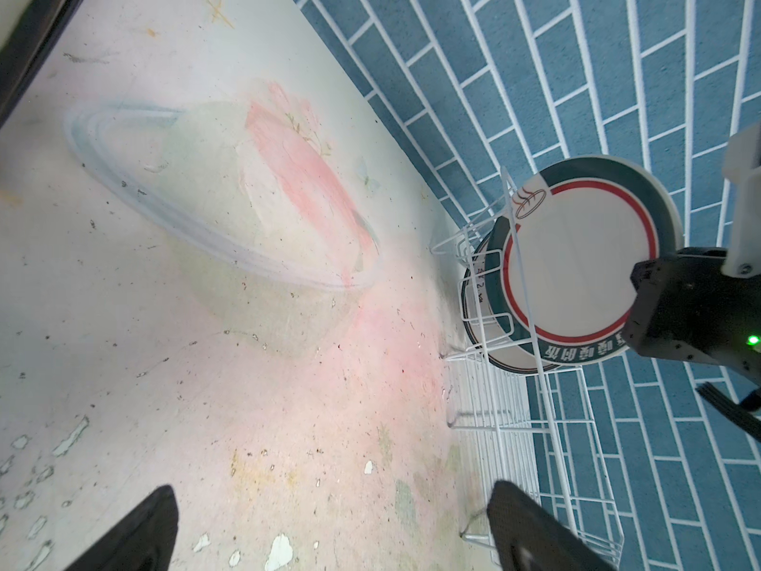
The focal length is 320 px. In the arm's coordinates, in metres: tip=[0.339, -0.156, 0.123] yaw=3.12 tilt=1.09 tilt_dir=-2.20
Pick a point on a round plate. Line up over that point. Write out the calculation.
Round plate: pixel (580, 261)
Going straight down, the gripper lands at: (173, 463)
Error right in the picture ≈ 0.313 m
Error up in the picture ≈ 0.168 m
Picture right, in the arm's axes = (cos(yaw), sin(yaw)) = (cos(3.12), sin(3.12)) = (-1.000, 0.022)
Picture up, in the arm's axes = (-sin(yaw), cos(yaw)) = (-0.022, -1.000)
Move = error right * picture right + error up * picture up = 0.313 * (-1.000, 0.022) + 0.168 * (-0.022, -1.000) = (-0.317, -0.161) m
New position = tip + move = (0.339, -0.156) + (-0.317, -0.161) = (0.022, -0.317) m
Length of the move = sqrt((-0.317)^2 + (-0.161)^2) = 0.356 m
Lined up already (within 0.02 m)? 0.356 >= 0.02, so no
